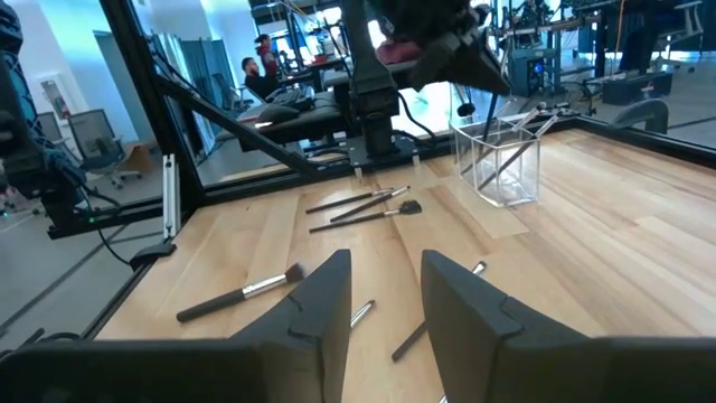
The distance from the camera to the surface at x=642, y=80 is 347.7 cm.
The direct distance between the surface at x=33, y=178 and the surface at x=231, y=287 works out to 48.0 cm.
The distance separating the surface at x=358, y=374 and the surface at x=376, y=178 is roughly 40.0 cm.
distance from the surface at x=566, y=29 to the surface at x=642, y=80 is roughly 90.1 cm
